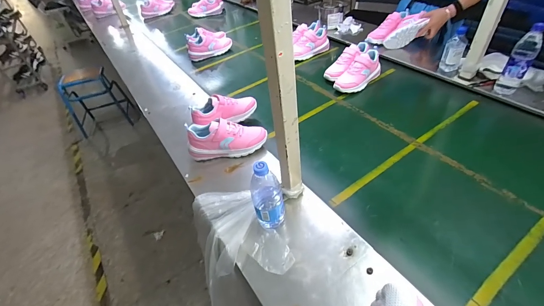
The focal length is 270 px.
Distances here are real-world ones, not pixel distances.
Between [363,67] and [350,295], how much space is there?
0.890 metres

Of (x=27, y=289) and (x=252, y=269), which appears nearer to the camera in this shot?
(x=252, y=269)

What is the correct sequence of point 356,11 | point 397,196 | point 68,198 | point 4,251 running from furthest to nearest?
1. point 356,11
2. point 68,198
3. point 4,251
4. point 397,196

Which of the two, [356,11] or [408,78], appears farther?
[356,11]

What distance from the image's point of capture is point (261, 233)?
27.17 inches

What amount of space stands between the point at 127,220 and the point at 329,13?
175.5cm

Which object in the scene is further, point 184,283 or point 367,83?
point 184,283

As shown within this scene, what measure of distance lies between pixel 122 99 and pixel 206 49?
4.618ft

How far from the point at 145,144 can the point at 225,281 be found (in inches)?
75.12

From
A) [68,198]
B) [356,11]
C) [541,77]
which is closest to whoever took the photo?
[541,77]

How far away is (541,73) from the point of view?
3.234 ft

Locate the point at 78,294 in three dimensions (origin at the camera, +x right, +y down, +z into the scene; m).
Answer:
(-0.989, 0.723, 1.399)

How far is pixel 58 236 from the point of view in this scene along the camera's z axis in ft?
5.504

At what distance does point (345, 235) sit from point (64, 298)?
59.70 inches

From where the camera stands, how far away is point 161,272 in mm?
1440

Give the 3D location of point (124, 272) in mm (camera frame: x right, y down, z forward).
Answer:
(-792, 643, 1473)

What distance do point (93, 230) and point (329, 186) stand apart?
159.4 cm

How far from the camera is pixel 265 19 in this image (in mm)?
443

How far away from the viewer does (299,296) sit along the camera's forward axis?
0.577 metres

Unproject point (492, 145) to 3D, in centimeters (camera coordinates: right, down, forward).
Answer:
(96.6, -3.2, 120.1)

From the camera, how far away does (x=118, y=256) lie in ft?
5.109

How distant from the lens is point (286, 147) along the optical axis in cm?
63.2

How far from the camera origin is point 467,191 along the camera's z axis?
0.796m
